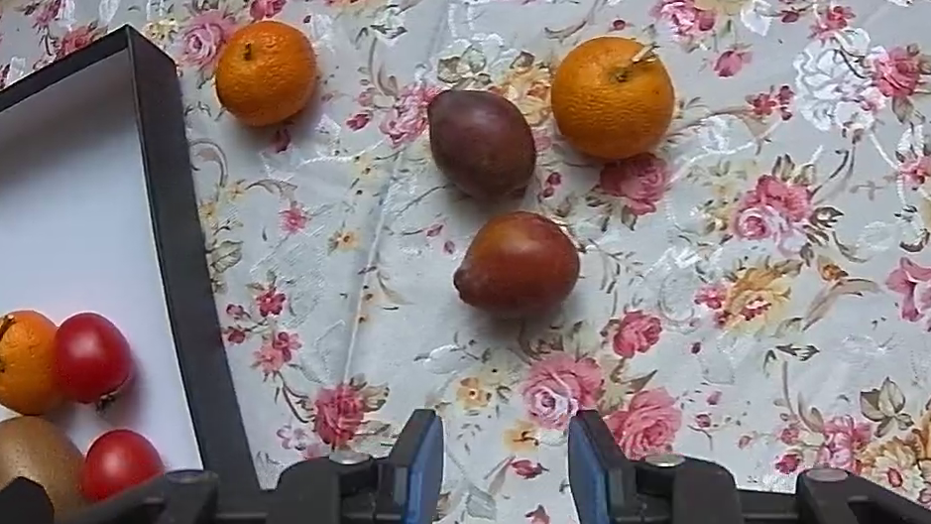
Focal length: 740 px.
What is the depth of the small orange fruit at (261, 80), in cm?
28.4
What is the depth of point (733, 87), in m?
0.268
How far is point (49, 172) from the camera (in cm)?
29.3
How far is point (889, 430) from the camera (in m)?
0.238
